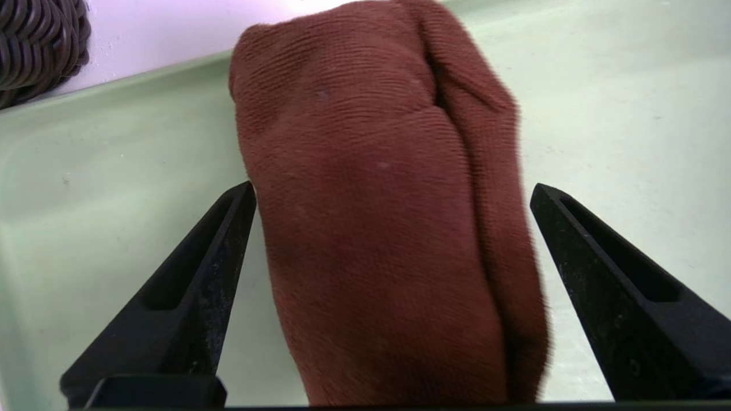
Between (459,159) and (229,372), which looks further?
(229,372)

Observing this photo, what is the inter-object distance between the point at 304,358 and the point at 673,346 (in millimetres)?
86

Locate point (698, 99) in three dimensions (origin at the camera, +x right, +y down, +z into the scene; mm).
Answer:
(123, -39, 136)

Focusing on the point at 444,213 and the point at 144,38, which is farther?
the point at 144,38

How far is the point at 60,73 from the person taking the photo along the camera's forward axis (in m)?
0.147

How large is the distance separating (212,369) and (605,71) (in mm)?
162

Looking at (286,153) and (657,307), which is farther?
(286,153)

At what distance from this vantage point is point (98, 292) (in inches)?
6.25

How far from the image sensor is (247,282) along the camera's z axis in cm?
15.3

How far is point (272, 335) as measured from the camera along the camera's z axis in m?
0.153

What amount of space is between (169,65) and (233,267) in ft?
0.337

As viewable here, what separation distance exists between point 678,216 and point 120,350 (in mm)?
178

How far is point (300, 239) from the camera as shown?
0.094 metres

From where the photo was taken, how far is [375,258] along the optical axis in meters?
0.085

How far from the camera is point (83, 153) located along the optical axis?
0.157 m

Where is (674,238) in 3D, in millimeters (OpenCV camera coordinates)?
(117, 13, 138)

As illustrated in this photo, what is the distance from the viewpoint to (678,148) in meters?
0.137
